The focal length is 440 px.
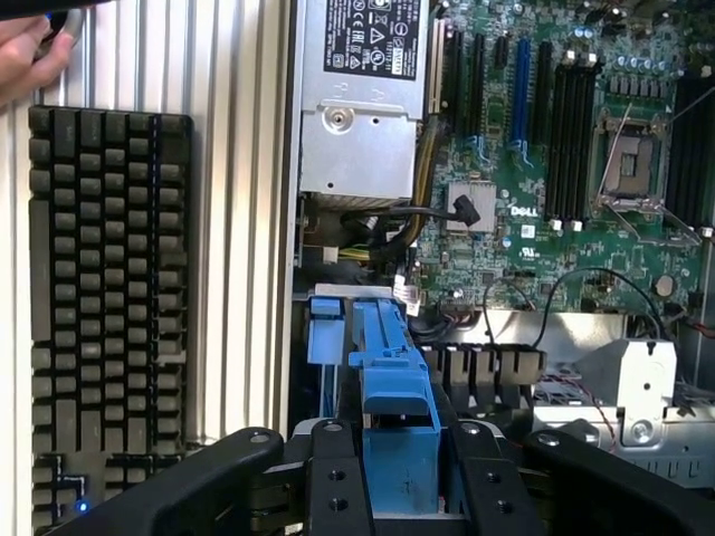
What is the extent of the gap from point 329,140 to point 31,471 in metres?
0.386

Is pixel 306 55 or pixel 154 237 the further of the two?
pixel 154 237

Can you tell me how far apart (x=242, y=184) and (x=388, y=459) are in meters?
0.326

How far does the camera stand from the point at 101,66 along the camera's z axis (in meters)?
0.374

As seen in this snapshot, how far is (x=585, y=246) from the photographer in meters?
0.422

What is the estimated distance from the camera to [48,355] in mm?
359

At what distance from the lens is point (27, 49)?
1.021ft

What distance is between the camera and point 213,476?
8.8 cm

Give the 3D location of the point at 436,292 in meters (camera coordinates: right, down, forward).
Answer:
(0.073, 0.018, 0.408)

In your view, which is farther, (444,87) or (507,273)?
(507,273)

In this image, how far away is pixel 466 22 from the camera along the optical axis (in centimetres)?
38.8

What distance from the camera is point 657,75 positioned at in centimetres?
41.4

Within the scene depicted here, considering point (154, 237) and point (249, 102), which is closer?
point (154, 237)

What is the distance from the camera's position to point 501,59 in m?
0.390

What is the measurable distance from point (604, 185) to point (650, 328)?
0.157m

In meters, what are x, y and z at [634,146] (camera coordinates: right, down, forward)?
(0.265, -0.121, 0.416)

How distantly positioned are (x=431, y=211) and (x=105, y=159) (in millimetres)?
262
